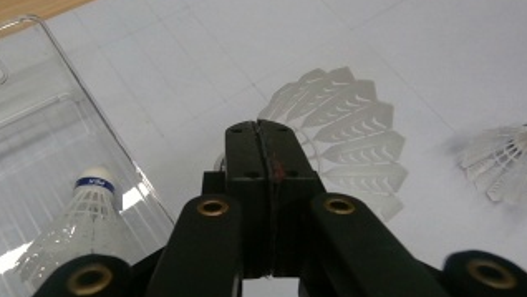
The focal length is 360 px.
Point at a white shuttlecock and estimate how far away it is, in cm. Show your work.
Position in the image: (511, 161)
Edges: (500, 128), (525, 204)
Size in pixels = sqrt((525 - 500)^2 + (204 - 128)^2) = 80 px
Physical size ≈ 6.3 cm
Distance from the camera = focal length * physical size / size in pixels = 360 * 6.3 / 80 = 28.4 cm
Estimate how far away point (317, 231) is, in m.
0.08
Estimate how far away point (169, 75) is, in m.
0.30
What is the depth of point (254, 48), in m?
0.32
